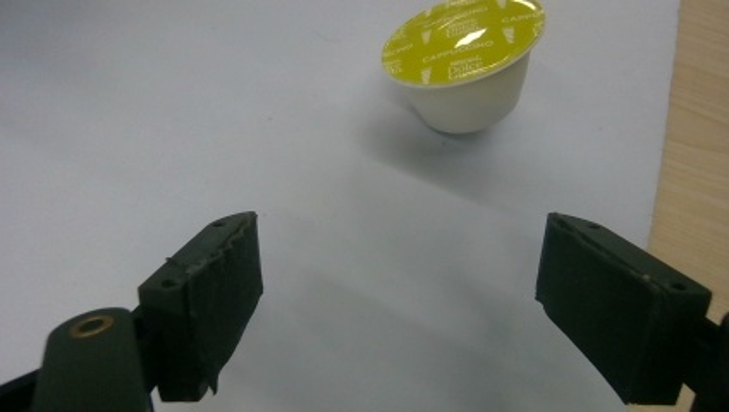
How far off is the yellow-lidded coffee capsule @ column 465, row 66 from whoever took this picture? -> 11 centimeters
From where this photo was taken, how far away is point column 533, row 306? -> 12 centimeters
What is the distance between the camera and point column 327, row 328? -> 12 centimeters
